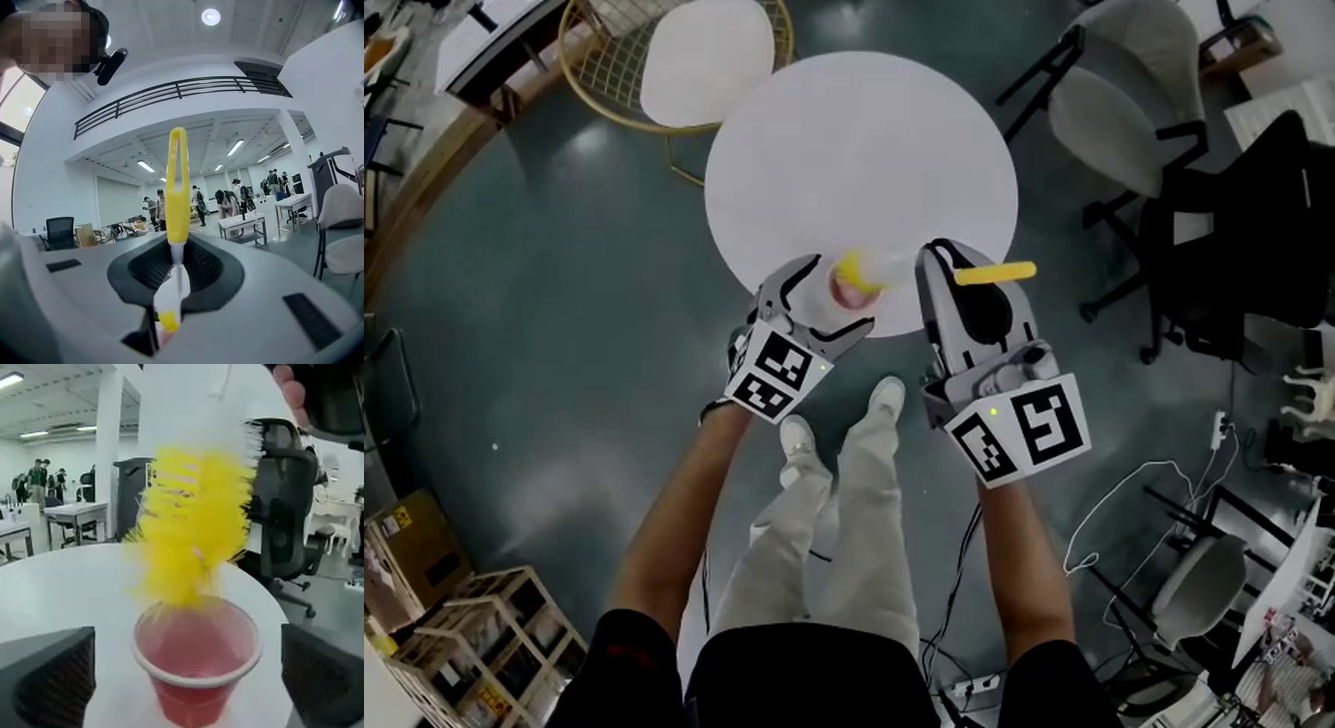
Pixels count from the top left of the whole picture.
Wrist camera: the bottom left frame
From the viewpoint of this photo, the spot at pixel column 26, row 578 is 334 millimeters away.
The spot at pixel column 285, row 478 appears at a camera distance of 837 millimeters.
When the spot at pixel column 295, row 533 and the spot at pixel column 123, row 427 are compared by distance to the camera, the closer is the spot at pixel column 295, row 533.
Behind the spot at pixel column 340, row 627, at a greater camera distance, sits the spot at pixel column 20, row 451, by 3712 millimeters.
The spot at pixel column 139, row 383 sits 2745 millimeters from the camera.
